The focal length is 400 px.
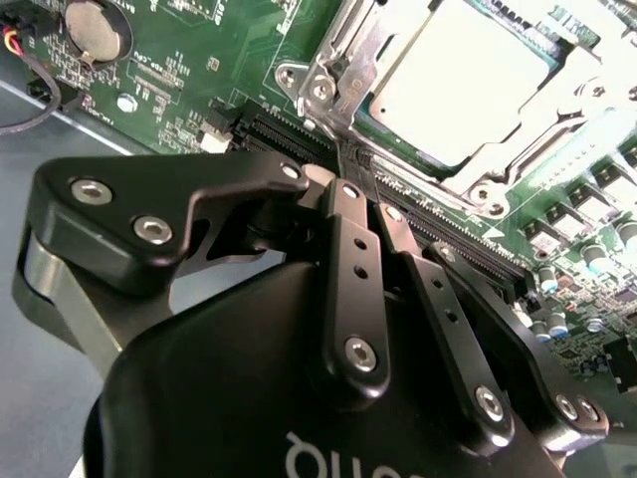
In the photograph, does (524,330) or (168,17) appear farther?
(168,17)

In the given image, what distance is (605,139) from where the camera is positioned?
5.13 inches

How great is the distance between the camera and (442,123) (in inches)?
5.15

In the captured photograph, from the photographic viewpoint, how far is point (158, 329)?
2.53 inches

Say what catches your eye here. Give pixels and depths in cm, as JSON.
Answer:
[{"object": "cpu", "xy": [459, 74], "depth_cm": 12.0}]

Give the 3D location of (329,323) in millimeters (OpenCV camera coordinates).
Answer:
(2, 15, 71)

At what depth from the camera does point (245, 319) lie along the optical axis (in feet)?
0.237

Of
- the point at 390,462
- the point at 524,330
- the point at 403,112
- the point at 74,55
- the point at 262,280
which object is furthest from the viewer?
the point at 74,55

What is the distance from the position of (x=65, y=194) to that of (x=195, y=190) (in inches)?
1.03

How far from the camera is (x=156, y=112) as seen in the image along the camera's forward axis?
16.0 cm

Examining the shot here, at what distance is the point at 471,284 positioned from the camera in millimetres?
119

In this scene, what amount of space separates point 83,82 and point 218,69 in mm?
61

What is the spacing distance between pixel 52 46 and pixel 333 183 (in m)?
0.124

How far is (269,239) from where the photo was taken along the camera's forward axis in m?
0.117

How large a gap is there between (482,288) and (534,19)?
7.8 cm

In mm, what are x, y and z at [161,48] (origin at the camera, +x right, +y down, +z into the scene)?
(-56, -69, 142)

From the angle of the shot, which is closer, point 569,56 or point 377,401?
point 377,401

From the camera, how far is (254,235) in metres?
0.115
